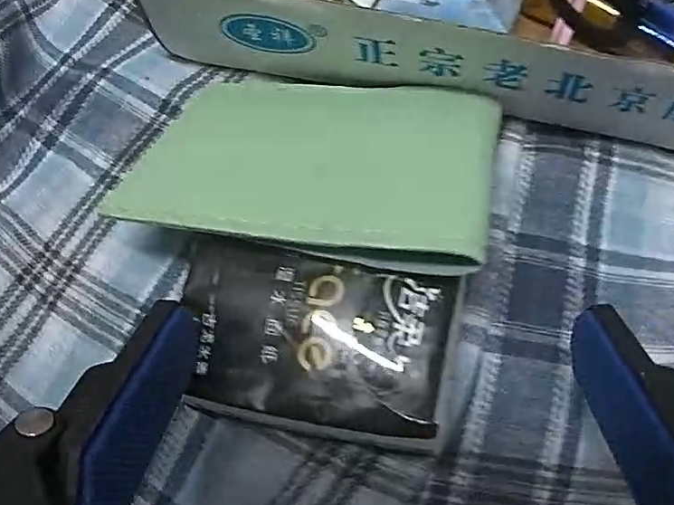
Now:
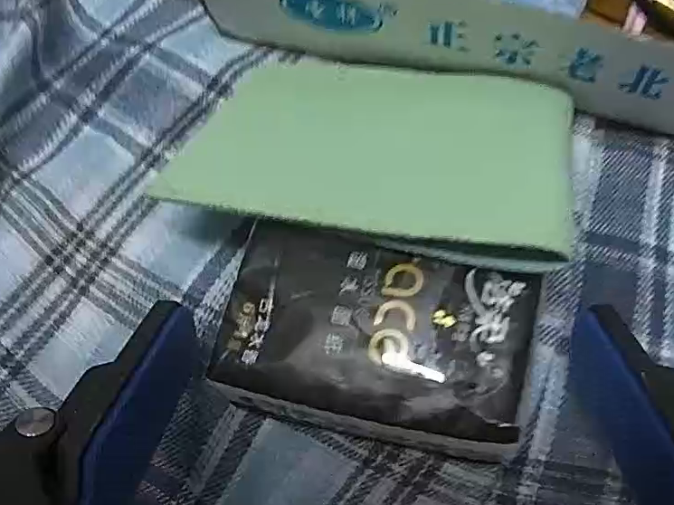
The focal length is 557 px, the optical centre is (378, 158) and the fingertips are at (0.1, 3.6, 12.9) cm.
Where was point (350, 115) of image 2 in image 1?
[285, 134]
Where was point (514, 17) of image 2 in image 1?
[437, 33]
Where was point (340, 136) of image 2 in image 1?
[274, 155]
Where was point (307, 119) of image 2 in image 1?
[245, 139]
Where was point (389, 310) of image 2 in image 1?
[314, 319]
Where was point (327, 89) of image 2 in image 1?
[266, 106]
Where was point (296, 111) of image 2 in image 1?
[239, 129]
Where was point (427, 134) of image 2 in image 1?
[354, 150]
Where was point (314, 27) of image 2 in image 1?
[253, 49]
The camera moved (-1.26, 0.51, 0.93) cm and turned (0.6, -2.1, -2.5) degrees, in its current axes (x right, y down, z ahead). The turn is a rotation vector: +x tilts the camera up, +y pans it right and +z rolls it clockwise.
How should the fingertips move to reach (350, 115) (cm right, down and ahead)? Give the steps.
Same point in image 1: (285, 134)
Lens distortion: small
Corrected for the turn = (285, 134) rotated by (-0.6, 2.1, 2.5) degrees = (307, 136)
Disparity in x = 307 - 350 = -43 px
Pixels from centre = 307 - 378 = -71 px
Depth = (focal length · move right - pixels from centre · move ahead) / disparity = (557 · (-1.26) - (-71) · 0.93) / (-43) = (-701.82 - (-66.03)) / (-43) = -635.79 / (-43) = 14.8 cm
Right of the camera = (x - centre x) · depth / focal length = (350 - 378) · 14.8 / 557 = -0.7 cm
Down from the camera = (y - centre y) · depth / focal length = (115 - 158) · 14.8 / 557 = -1.1 cm
Offset = (right, down, depth) - fingertips = (-0.7, -1.1, 14.8) - (0.1, 3.6, 12.9) = (-0.8, -4.7, 1.9) cm
Would the fingertips close on that exact spot? no
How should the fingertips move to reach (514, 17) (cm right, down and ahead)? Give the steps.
Same point in image 1: (437, 33)
Lens distortion: too large to triangulate
Estimated depth ≈ 13.5 cm
Right of the camera ≈ 3.4 cm
Down from the camera ≈ -3.6 cm
Offset = (right, down, depth) - fingertips = (3.4, -3.6, 13.5) - (0.1, 3.6, 12.9) = (3.3, -7.2, 0.6) cm
Would the fingertips close on that exact spot? no
